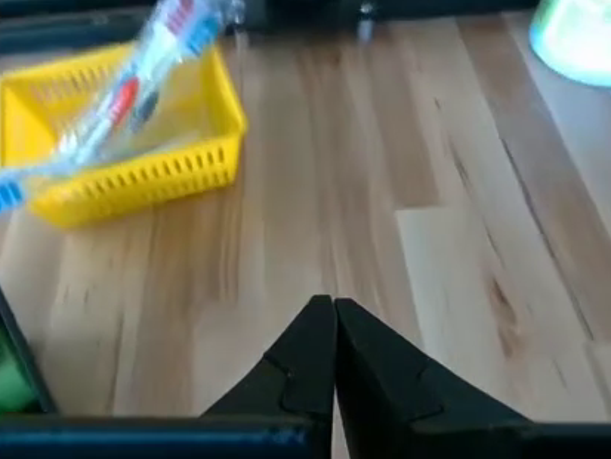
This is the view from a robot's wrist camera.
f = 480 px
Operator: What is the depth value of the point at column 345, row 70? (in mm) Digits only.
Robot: 398
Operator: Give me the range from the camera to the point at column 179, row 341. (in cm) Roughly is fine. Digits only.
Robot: 28
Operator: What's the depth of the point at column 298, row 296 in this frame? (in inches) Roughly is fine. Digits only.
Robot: 11
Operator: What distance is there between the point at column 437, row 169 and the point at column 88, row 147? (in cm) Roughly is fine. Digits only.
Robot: 23
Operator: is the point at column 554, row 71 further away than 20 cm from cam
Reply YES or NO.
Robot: YES
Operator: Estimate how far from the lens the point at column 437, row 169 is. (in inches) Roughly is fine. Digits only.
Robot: 13
